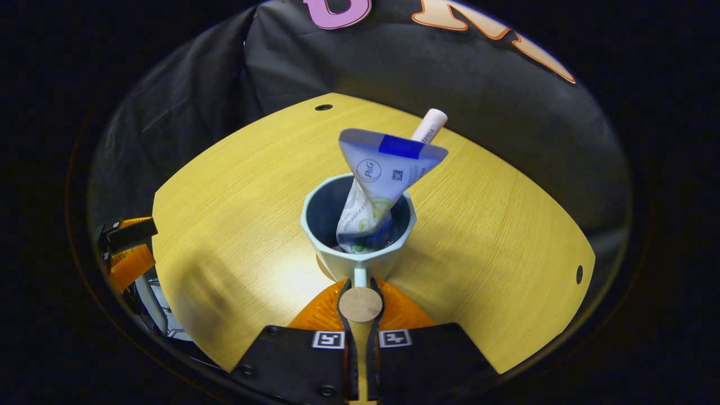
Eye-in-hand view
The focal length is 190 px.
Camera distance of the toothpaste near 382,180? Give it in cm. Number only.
8.6

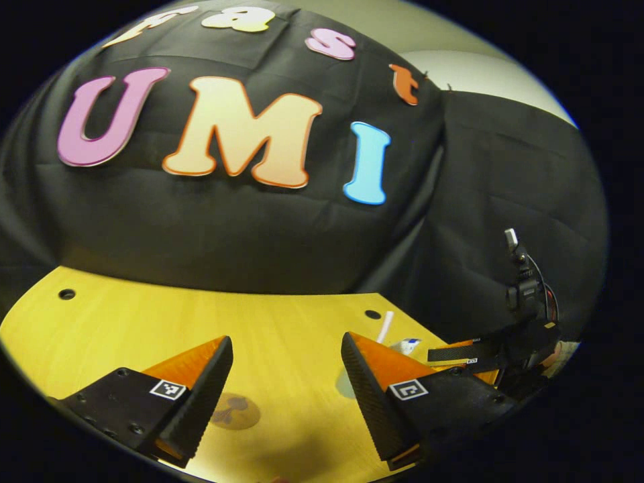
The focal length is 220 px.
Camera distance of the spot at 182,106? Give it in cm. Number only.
29.9

